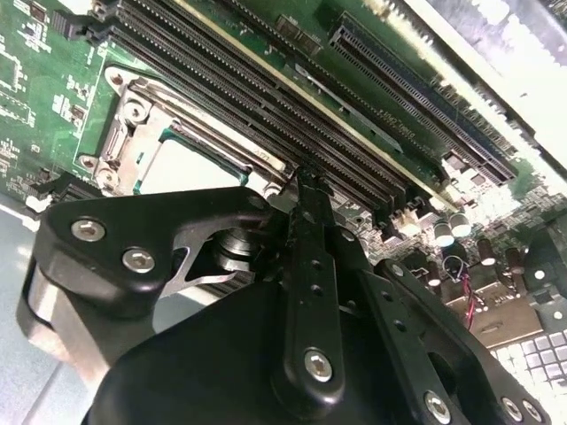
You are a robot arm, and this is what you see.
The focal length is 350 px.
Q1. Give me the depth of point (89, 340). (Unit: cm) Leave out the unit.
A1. 6.4

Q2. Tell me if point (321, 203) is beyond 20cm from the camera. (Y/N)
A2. N

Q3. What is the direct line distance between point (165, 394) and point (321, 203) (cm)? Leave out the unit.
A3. 9.1

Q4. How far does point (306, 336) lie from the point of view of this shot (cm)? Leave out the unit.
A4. 6.7

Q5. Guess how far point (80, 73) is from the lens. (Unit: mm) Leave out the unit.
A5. 143

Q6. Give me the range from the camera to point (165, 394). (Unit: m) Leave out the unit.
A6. 0.053

